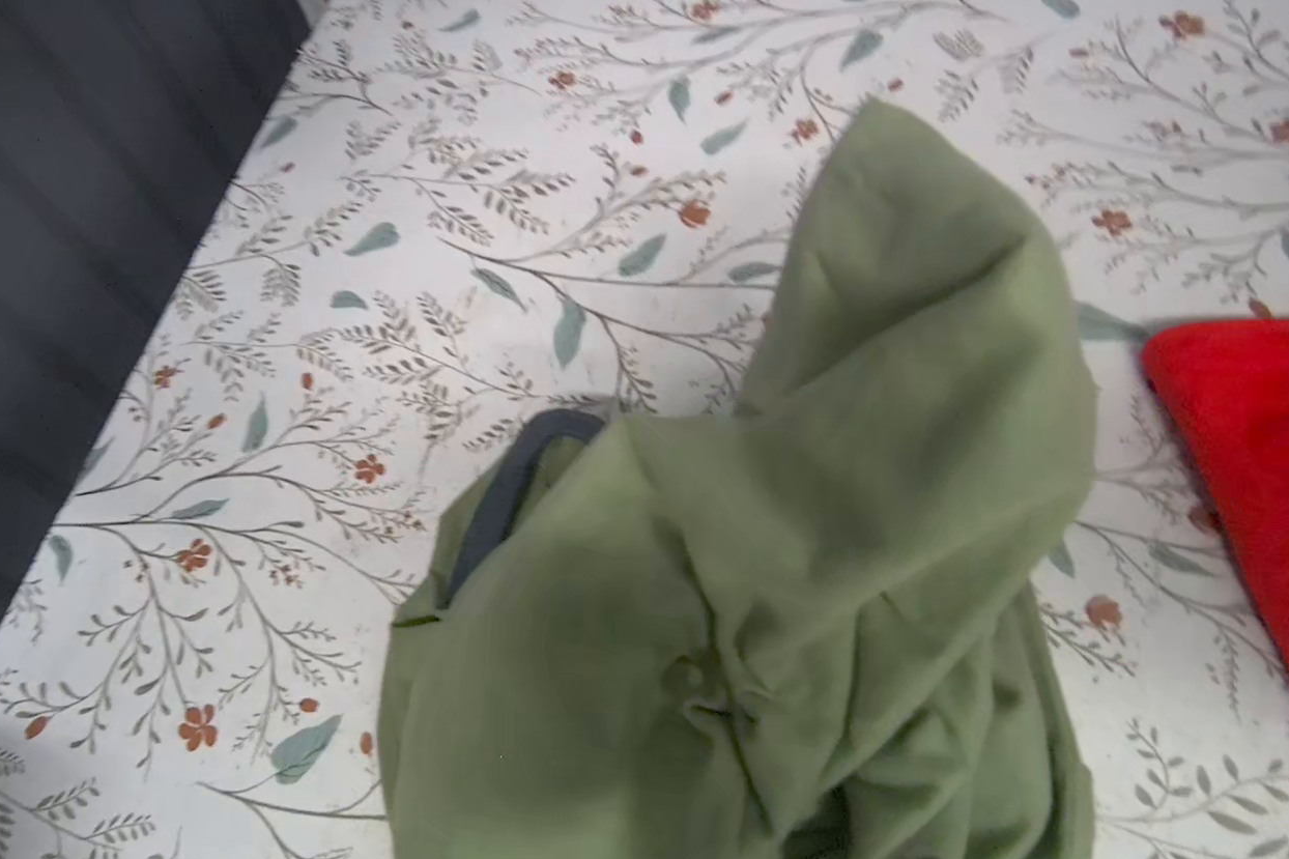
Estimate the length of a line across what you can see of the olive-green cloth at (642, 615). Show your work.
True size ≈ 21.0 cm
Opposite edges: (396, 614), (1037, 617)
Size in pixels = √((1037 - 396)² + (617 - 614)²) = 641 px
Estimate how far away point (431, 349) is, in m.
0.350
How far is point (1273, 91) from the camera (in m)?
0.322
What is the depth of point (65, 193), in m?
0.372
